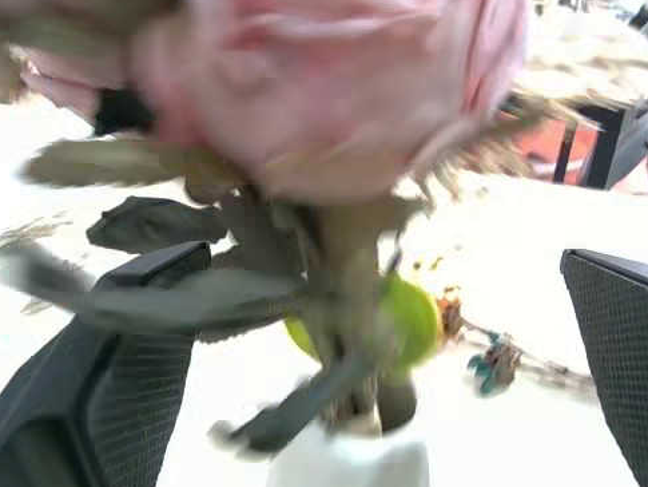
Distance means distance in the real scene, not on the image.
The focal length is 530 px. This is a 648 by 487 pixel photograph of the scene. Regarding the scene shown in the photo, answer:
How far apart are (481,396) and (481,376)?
1.8 cm

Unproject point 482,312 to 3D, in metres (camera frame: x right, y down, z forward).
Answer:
(0.125, 0.054, 0.408)

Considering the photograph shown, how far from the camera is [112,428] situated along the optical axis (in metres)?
0.067

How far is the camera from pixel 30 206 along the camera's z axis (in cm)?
58.0

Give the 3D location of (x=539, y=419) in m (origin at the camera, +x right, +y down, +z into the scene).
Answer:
(0.129, 0.106, 0.311)

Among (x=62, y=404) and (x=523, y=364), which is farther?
(x=523, y=364)

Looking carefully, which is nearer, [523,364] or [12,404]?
[12,404]

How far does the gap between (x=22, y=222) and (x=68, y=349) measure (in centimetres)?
55.3

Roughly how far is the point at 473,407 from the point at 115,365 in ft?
0.954

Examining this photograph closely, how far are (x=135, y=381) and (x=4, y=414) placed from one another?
16 millimetres

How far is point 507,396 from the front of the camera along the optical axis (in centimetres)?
32.8

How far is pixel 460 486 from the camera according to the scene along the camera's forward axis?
0.272 m

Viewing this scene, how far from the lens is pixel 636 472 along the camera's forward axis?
0.076m

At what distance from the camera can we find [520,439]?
29.8cm

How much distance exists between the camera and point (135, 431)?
0.073 meters

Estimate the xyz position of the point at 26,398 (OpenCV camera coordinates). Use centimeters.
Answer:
(-3.5, 1.8, 6.3)

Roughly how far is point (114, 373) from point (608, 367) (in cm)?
7.6

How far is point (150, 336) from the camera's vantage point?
7.6 cm

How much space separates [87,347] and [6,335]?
1.246 feet

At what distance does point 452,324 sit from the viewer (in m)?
0.382
